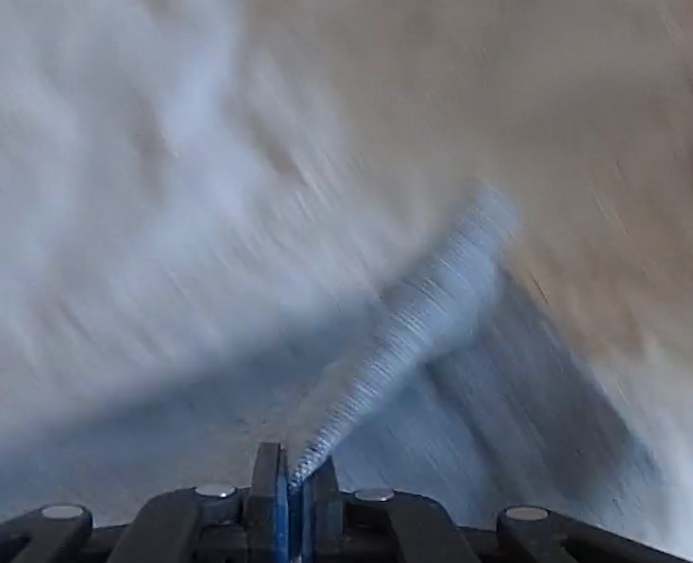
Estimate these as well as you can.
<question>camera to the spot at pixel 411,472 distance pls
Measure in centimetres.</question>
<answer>27.1</answer>
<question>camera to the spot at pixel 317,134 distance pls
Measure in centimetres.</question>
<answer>36.3</answer>
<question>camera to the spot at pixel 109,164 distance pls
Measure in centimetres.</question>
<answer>36.6</answer>
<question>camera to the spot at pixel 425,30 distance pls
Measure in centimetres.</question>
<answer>37.1</answer>
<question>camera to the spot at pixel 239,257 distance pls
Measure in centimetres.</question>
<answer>33.0</answer>
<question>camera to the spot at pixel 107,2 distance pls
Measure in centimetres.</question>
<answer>44.2</answer>
